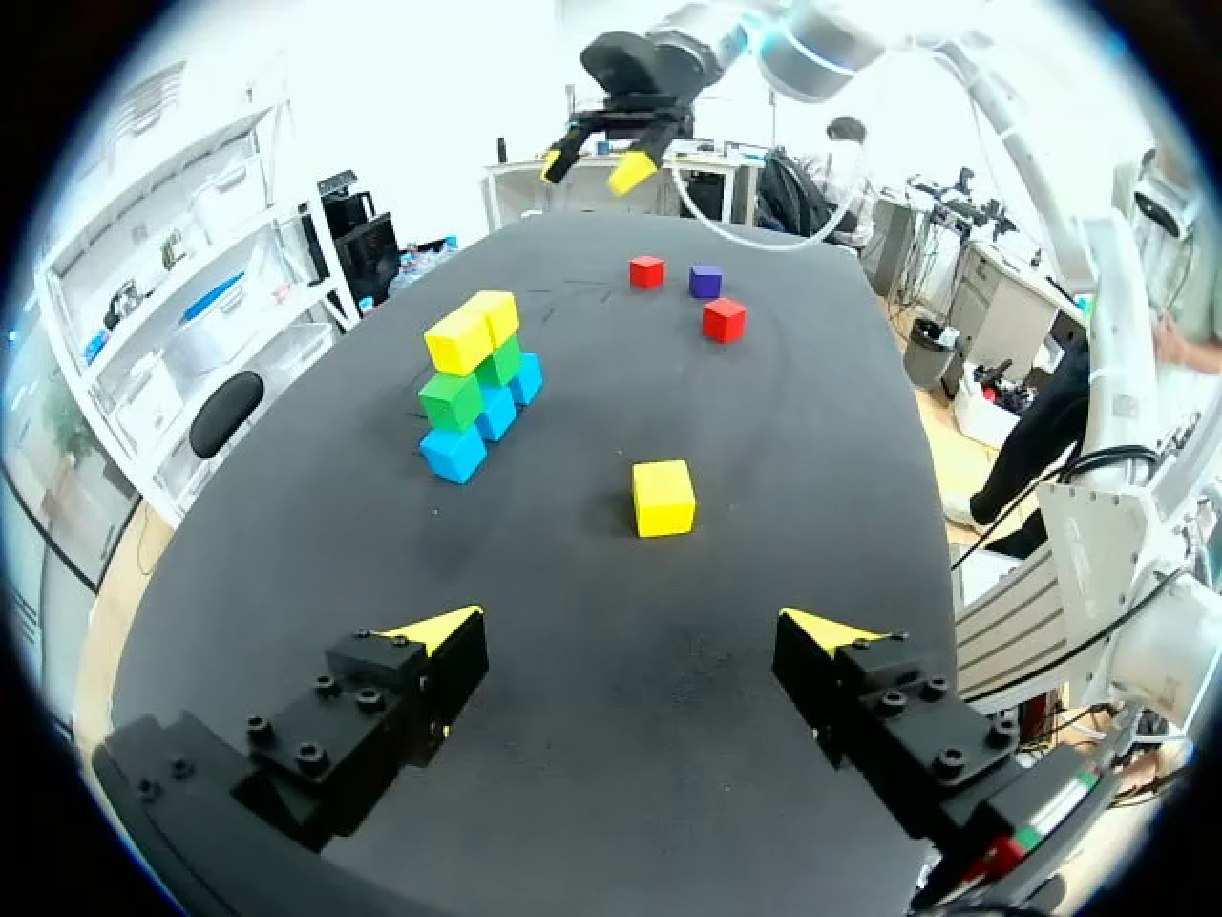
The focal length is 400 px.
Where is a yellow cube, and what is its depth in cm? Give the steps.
Pixel: (663, 495)
Edge pixels: (660, 463), (668, 533)
Apparent size = sqrt((668 - 660)^2 + (533 - 463)^2) = 70 px
Physical size: about 3.9 cm
Distance = focal length * physical size / apparent size = 400 * 3.9 / 70 = 22.3 cm
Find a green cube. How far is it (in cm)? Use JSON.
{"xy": [451, 400], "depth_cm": 22.7}
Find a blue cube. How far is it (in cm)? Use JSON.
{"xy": [451, 453], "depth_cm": 23.8}
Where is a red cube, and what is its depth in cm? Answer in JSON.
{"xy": [722, 314], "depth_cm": 34.2}
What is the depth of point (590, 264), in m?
0.507
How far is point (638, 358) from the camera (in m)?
0.347
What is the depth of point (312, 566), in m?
0.210
